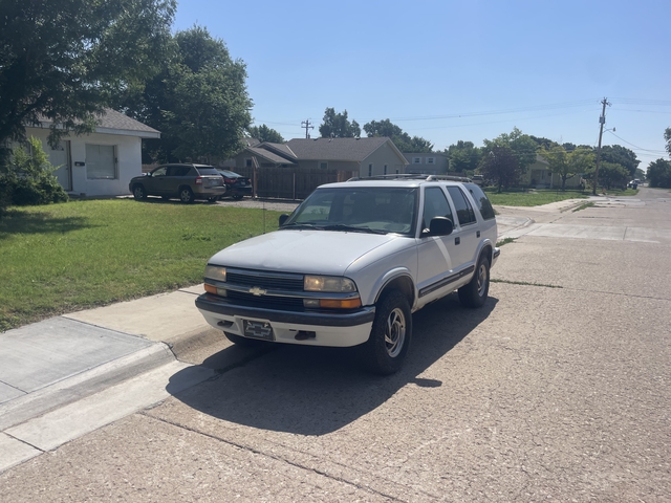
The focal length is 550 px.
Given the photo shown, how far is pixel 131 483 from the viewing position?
345 centimetres

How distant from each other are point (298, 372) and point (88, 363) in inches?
77.7

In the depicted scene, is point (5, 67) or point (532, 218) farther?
point (532, 218)

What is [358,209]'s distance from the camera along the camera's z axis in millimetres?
6215

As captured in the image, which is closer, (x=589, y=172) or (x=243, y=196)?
(x=243, y=196)

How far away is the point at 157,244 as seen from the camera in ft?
35.1

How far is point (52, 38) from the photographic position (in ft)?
43.9

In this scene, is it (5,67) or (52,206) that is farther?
(52,206)

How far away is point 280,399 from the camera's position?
186 inches

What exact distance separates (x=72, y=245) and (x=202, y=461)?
25.2ft

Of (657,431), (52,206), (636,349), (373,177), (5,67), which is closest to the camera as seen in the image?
(657,431)

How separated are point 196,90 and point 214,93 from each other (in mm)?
1085

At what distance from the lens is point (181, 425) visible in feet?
13.9

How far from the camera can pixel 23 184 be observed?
16859 millimetres

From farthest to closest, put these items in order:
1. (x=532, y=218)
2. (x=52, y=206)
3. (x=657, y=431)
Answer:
(x=532, y=218), (x=52, y=206), (x=657, y=431)

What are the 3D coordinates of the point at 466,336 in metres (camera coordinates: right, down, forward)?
(1.56, 1.02, 6.55)

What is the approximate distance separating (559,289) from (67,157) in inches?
782

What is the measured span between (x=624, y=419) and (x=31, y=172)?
60.3 ft

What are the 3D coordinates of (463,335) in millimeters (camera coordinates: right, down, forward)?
(1542, 1013, 6590)

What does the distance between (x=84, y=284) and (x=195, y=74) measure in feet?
99.5

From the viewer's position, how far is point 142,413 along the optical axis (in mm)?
4488

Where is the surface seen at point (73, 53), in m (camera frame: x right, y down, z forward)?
(-6.93, -5.24, 14.55)

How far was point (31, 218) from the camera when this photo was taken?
45.2ft
